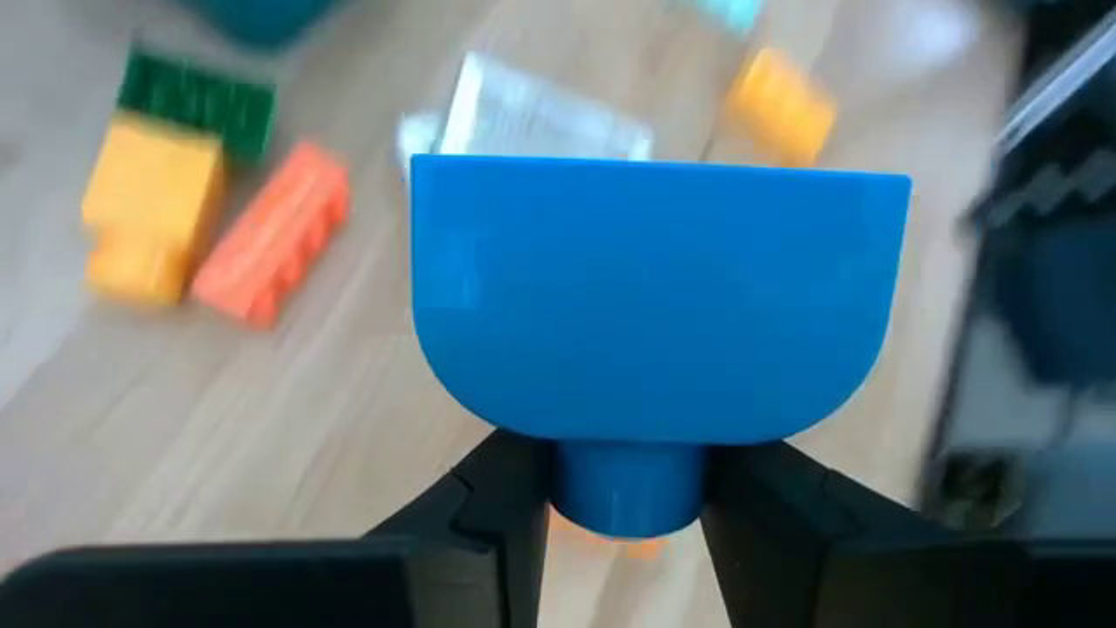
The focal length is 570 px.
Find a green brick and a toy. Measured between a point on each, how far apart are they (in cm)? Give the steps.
Green brick: at (171, 89), depth ~ 19.9 cm
Toy: at (253, 269), depth ~ 19.1 cm
Gap across the image ~ 7.3 cm
Depth gap = 19.9 - 19.1 = 0.8 cm
Total distance = sqrt(gap across the image**2 + depth gap**2) = sqrt(7.3**2 + 0.8**2) = 7.3 cm
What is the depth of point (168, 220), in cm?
18.4
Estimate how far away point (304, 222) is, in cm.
20.1
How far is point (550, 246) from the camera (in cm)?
7.3
